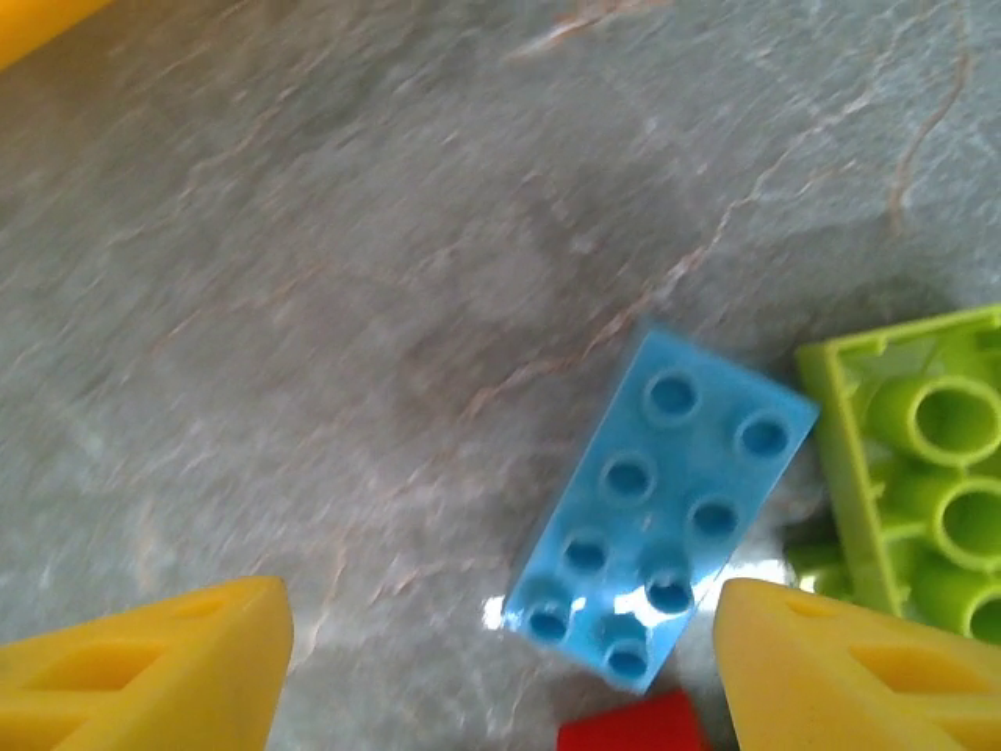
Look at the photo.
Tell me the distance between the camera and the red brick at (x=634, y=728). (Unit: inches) 5 in
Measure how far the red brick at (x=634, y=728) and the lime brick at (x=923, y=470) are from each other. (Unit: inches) 3 in
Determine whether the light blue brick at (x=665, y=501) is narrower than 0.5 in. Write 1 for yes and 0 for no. 0
